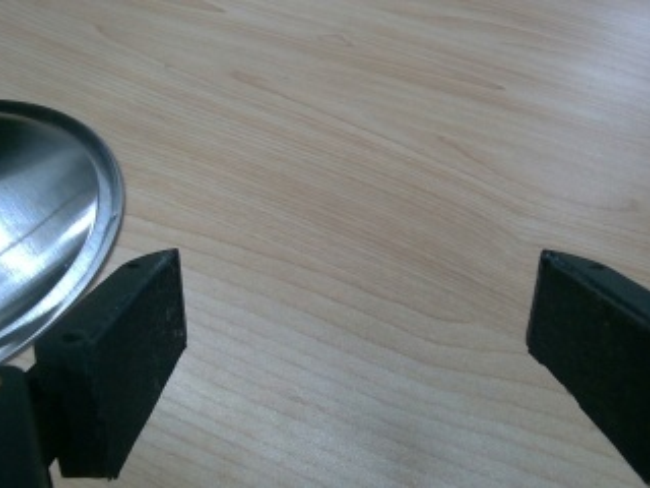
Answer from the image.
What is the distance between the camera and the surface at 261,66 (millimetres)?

The camera is 238 mm from the surface at 261,66.

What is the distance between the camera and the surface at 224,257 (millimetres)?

The camera is 169 mm from the surface at 224,257.

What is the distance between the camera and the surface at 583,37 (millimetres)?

The camera is 284 mm from the surface at 583,37.

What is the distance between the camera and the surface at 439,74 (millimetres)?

The camera is 247 mm from the surface at 439,74.

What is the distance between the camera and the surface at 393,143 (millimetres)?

The camera is 211 mm from the surface at 393,143.

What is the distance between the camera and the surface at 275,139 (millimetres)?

The camera is 207 mm from the surface at 275,139.

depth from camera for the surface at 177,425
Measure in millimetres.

133 mm.

